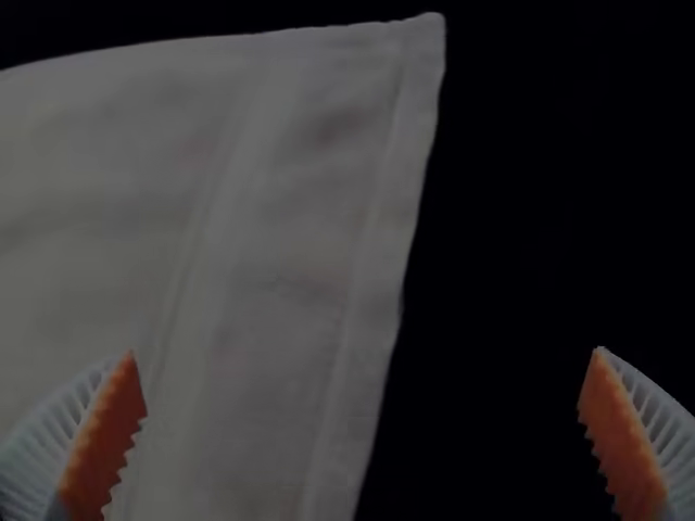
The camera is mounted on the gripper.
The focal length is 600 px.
Q1. Between the surface at [164, 206] and the surface at [369, 268], which is at greater depth?
A1. the surface at [164, 206]

Q2. What depth would a depth sensor at the camera report for the surface at [324, 432]? (Unit: m)
A2. 0.187m

Q3. Which is more close to camera, the surface at [122, 51] or the surface at [124, 200]?
A3. the surface at [124, 200]

Q4. Depth estimate for the surface at [293, 159], please. (Unit: m)
A4. 0.237m

Q5. how far away is the surface at [115, 266] from the camera in this shot
(Unit: m)
A5. 0.234m

